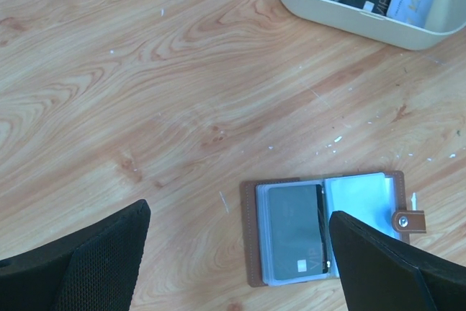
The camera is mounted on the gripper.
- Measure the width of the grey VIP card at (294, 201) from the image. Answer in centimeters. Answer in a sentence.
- The estimated width of the grey VIP card at (294, 201) is 4.9 centimeters.
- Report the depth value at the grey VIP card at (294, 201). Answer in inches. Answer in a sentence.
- The distance between the lens and the grey VIP card at (294, 201) is 11.6 inches.
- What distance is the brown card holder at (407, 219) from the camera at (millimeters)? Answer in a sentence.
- The brown card holder at (407, 219) sits 284 millimeters from the camera.
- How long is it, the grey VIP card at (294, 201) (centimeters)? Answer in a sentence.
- Lengthwise, the grey VIP card at (294, 201) comes in at around 8.5 centimeters.
